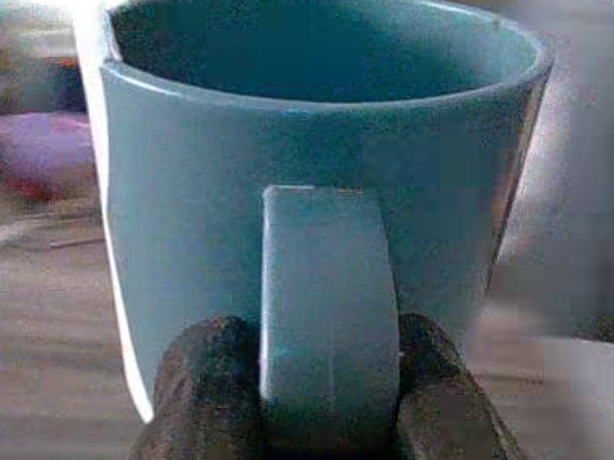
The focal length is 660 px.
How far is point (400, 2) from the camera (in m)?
0.14
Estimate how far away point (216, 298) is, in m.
0.10
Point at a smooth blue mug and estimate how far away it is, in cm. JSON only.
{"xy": [315, 189], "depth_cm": 8.4}
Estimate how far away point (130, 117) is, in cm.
9.2
